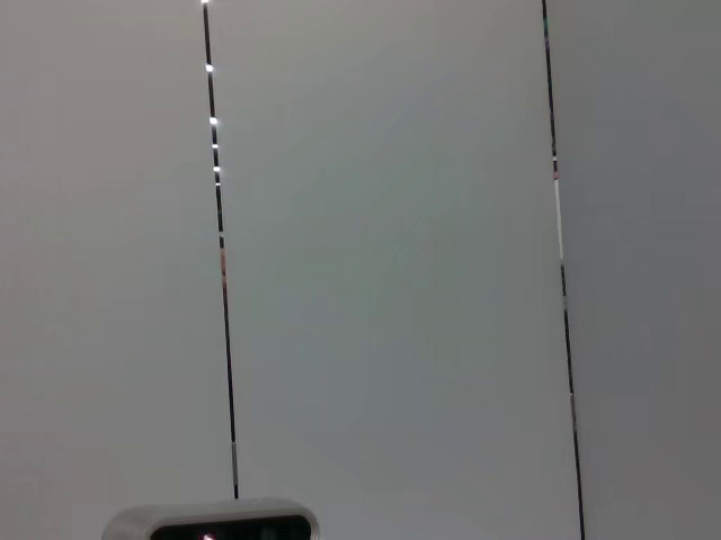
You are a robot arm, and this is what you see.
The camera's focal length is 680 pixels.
### If I'm looking through this camera, how far away is the spot at pixel [83, 504]? Roughly is fine.
roughly 72 centimeters

### Please report the distance between the lens and the spot at pixel [670, 358]. Roughly is fine.
roughly 64 centimeters

### Report the depth value at the spot at pixel [432, 425]. Roughly is fine.
roughly 79 centimeters

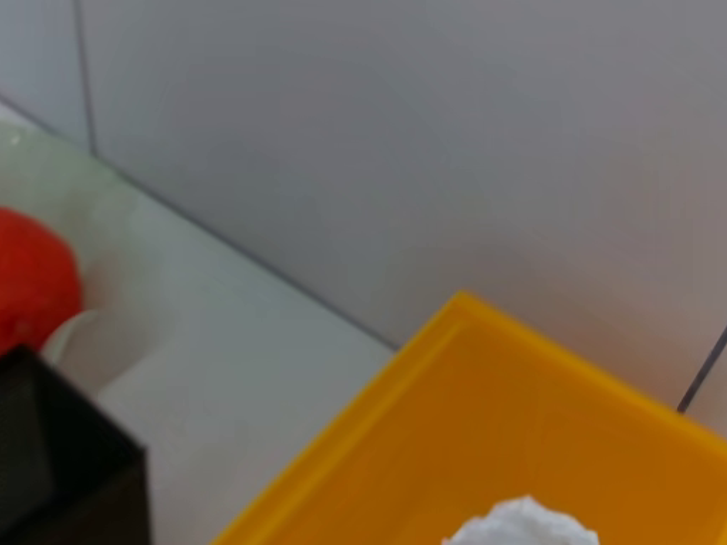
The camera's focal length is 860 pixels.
### If I'm looking through this camera, how far away is the spot at pixel [39, 415]? Roughly is fine.
roughly 33 centimeters

### Please report the distance between the lens and the spot at pixel [73, 33]. Roughly is fine.
roughly 53 centimeters

### Report the depth value at the spot at pixel [85, 233]. Roughly is fine.
roughly 50 centimeters

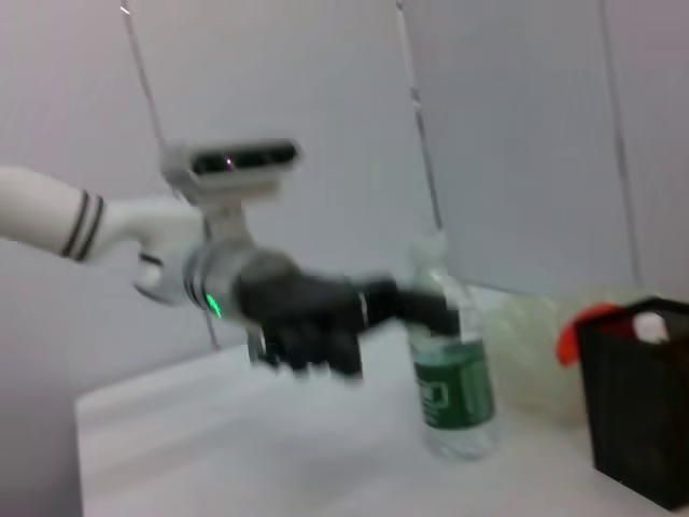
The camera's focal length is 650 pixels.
### If I'm looking through this camera, how far away is the spot at pixel [362, 172]? Roughly is fine.
roughly 102 centimeters

### Please report the distance between the lens and the spot at pixel [121, 445]. Roughly is fine.
roughly 69 centimeters

### Report the depth value at the spot at pixel [57, 313]. Roughly is fine.
roughly 87 centimeters

